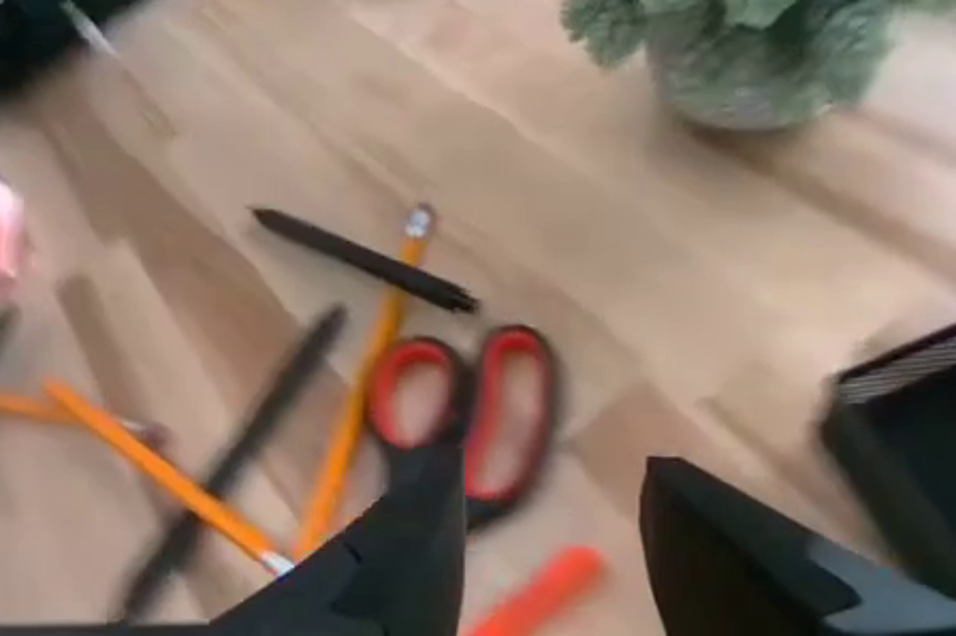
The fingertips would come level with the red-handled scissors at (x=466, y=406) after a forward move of 132 millimeters.
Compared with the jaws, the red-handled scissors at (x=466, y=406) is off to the left.
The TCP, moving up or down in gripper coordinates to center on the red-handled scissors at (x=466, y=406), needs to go 51 millimeters down.
